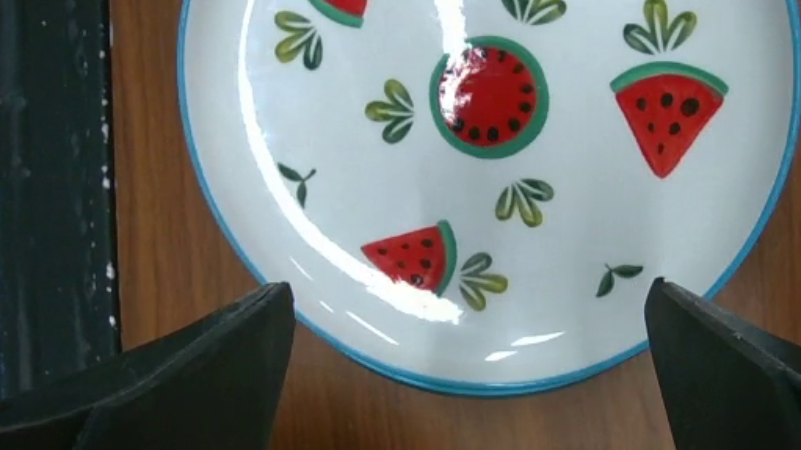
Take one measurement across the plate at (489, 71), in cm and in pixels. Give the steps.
Actual size ≈ 20.5 cm
Edge pixels: (182, 115), (798, 115)
Size in pixels = 798 - 182 = 616 px
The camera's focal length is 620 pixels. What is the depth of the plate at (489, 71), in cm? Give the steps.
Distance from the camera = focal length * actual size / size in pixels = 620 * 20.5 / 616 = 20.6 cm
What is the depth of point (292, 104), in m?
0.223
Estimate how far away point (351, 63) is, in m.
0.214
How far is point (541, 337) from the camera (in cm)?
23.0
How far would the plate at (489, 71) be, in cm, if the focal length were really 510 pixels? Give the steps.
Distance from the camera = focal length * actual size / size in pixels = 510 * 20.5 / 616 = 17.0 cm
